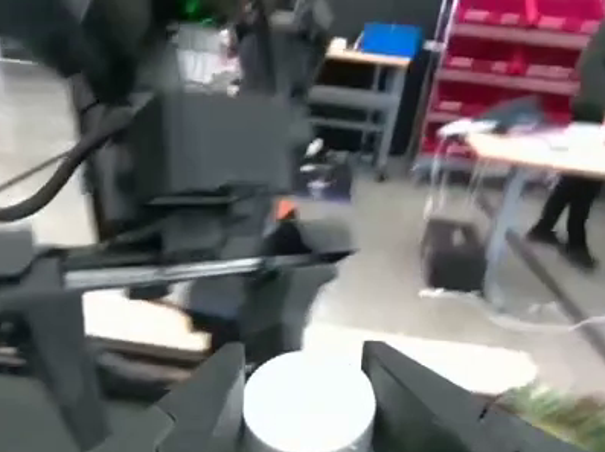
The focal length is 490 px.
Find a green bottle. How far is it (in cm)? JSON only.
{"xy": [310, 404], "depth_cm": 9.6}
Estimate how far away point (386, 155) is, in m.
4.21
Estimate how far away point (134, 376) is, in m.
0.54
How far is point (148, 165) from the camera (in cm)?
17.3
